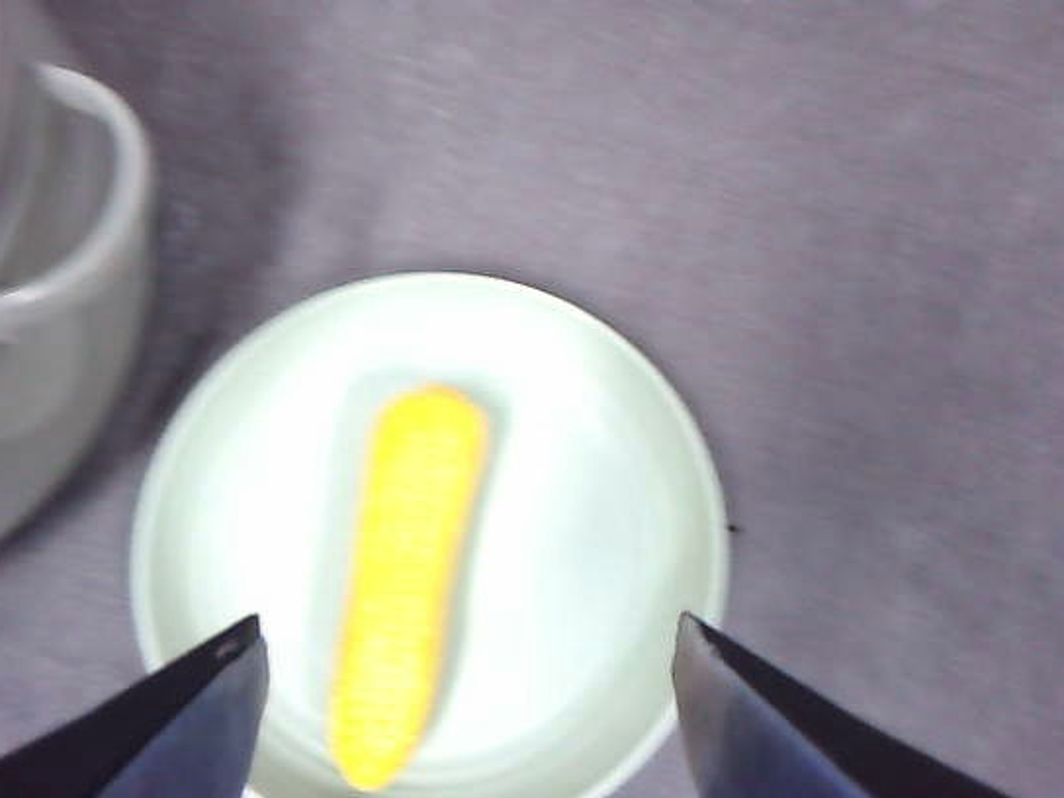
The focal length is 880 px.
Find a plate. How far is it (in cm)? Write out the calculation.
Position in the image: (615, 489)
Edge pixels: (261, 328), (609, 795)
Size in pixels = √((609 − 261)² + (795 − 328)²) = 582 px
True size ≈ 19.9 cm
Depth = focal length × true size ÷ size in pixels = 880 × 19.9 ÷ 582 = 30.1 cm
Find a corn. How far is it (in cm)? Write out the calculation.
Position in the image: (398, 579)
Edge pixels: (369, 791), (438, 386)
Size in pixels = √((438 − 369)² + (791 − 386)²) = 411 px
True size ≈ 13.4 cm
Depth = focal length × true size ÷ size in pixels = 880 × 13.4 ÷ 411 = 28.7 cm
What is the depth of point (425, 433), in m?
0.294
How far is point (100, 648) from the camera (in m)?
0.317
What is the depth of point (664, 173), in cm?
36.2
